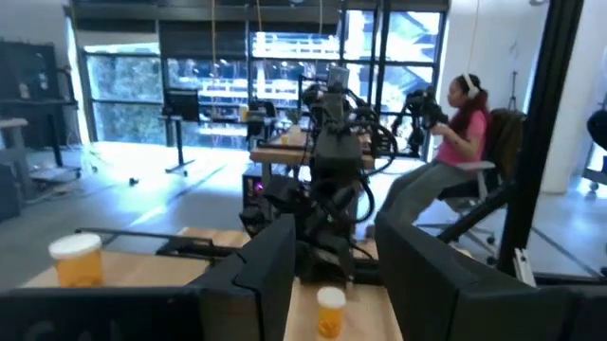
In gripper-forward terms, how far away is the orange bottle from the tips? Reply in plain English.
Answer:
11 inches ahead.
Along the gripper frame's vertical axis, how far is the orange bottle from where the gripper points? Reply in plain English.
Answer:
Looks like 12 inches down.
